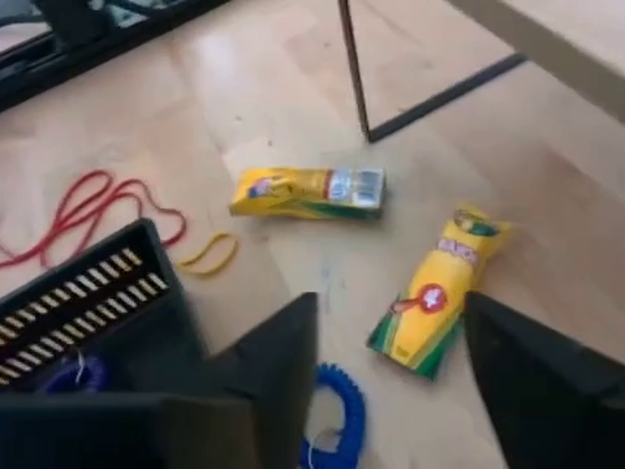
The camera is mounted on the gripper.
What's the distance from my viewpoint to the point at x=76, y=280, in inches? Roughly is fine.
That's 10 in.
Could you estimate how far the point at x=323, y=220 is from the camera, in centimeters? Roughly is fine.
About 27 cm.
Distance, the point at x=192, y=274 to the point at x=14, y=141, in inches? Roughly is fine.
About 10 in apart.
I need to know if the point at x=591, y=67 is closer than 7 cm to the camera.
No
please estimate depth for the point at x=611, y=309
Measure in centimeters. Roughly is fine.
Somewhere near 20 cm.
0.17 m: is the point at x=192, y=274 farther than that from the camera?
Yes
